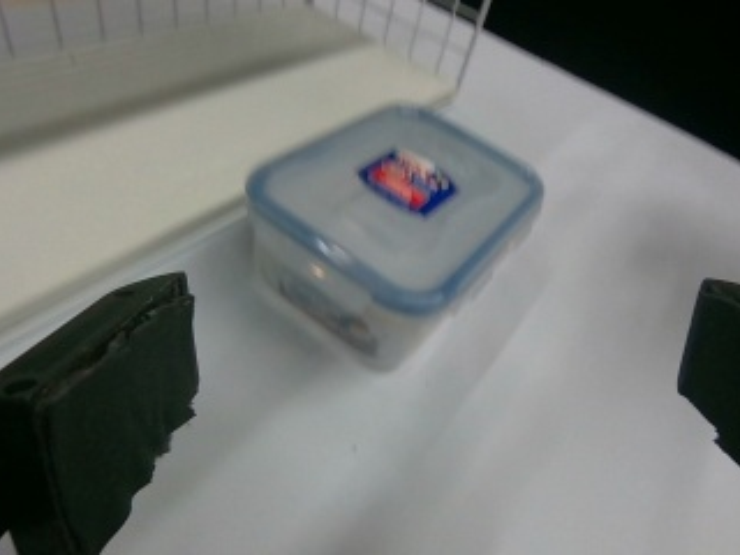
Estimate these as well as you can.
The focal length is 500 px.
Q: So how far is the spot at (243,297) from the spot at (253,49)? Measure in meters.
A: 0.204 m or so.
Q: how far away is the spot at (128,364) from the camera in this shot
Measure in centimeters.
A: 7.0 cm, roughly.
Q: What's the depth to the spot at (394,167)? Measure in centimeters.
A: Somewhere near 21.4 cm.
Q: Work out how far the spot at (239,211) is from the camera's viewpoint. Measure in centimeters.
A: It's roughly 24.7 cm from the lens.
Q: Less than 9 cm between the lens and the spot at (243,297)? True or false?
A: False
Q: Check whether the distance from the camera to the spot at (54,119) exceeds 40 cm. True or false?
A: False
